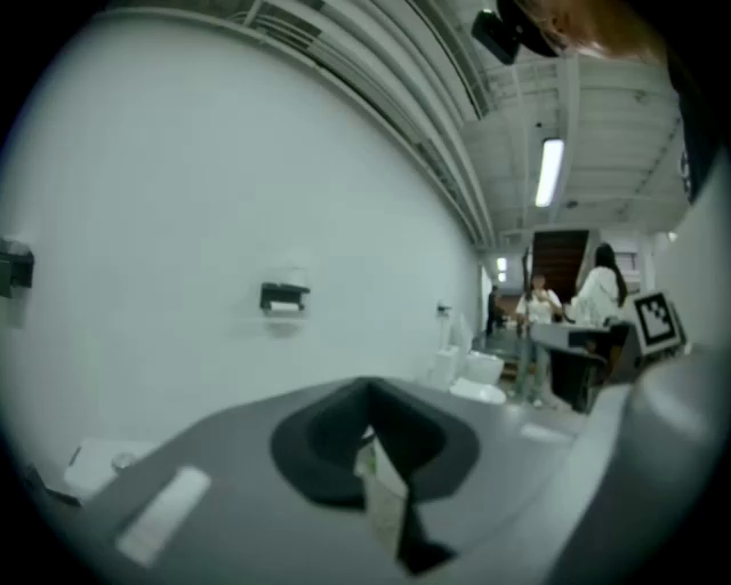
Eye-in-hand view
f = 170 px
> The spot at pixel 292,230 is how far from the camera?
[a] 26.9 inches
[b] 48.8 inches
[a]
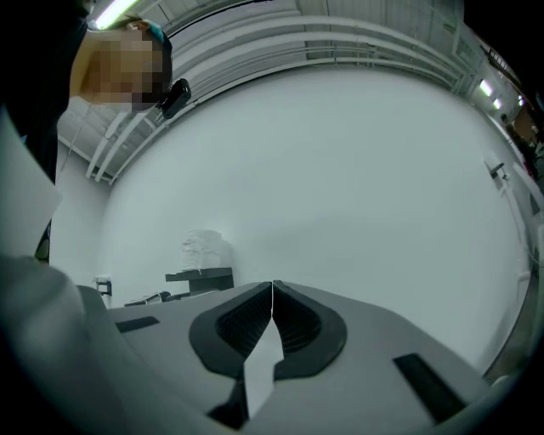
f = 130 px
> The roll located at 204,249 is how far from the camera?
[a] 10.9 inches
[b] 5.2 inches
[a]
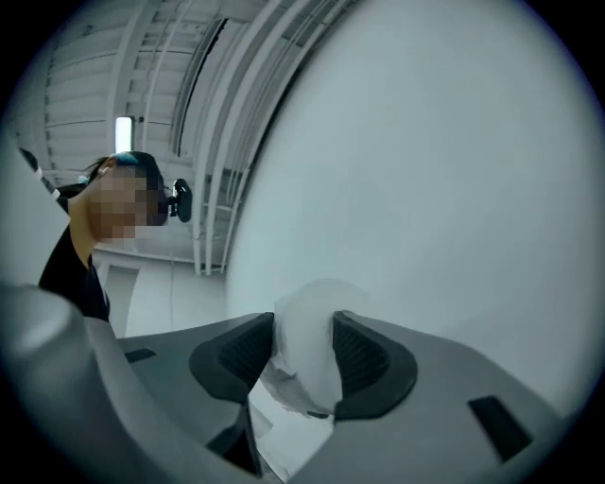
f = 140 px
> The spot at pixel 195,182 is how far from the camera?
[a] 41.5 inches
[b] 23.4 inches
[a]
